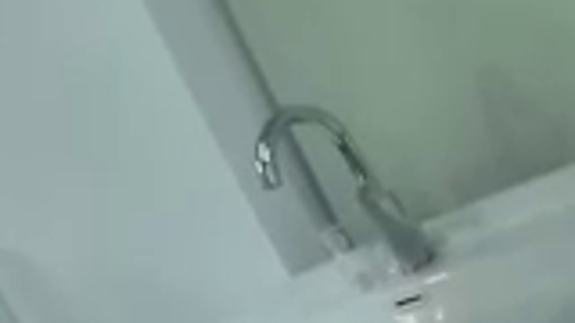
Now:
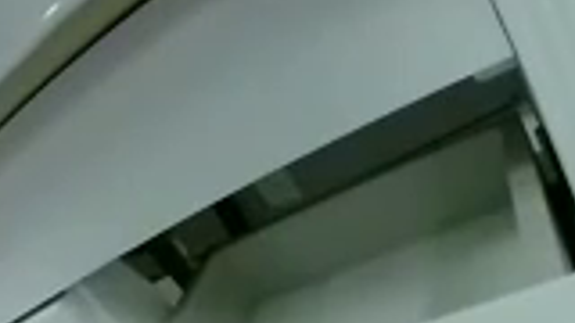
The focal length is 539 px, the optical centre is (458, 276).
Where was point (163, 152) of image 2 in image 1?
out of view
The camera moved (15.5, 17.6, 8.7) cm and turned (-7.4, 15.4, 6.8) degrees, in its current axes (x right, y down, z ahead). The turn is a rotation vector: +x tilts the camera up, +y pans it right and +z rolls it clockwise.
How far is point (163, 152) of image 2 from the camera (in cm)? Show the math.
Same point in image 1: out of view, so can't triangulate
Depth by eye ≈ 21.8 cm
